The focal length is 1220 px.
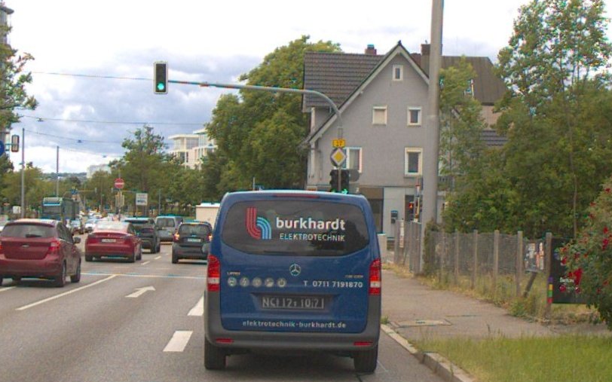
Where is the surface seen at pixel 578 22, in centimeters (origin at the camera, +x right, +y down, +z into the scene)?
(699, -412, 3141)

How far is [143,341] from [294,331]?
460 cm

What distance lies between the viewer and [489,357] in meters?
12.4

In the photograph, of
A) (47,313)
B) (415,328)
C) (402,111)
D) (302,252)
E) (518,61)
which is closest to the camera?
(302,252)

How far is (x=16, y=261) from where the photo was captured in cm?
2711

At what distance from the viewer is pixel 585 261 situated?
526 inches

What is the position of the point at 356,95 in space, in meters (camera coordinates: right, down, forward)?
(3.12, -5.55, 74.47)

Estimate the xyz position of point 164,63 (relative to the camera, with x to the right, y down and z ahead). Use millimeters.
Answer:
(-4527, -3879, 38920)

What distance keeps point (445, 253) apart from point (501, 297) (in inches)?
303

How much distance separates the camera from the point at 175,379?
12167 mm

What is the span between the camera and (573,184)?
3216cm

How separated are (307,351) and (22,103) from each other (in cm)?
2280

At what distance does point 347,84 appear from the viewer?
78.8 m

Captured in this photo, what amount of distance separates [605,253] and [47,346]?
268 inches

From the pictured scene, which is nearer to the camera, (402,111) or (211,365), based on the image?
(211,365)

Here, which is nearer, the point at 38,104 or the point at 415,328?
the point at 415,328

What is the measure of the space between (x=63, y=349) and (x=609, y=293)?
640cm

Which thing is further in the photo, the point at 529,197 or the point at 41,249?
the point at 529,197

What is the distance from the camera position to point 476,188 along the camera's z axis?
32.5m

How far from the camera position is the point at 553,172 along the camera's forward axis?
31.8 metres

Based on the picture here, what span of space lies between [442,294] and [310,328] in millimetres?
14007

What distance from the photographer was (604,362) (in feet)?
35.9

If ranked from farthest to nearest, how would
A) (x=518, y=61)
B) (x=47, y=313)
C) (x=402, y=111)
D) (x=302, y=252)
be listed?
(x=402, y=111)
(x=518, y=61)
(x=47, y=313)
(x=302, y=252)
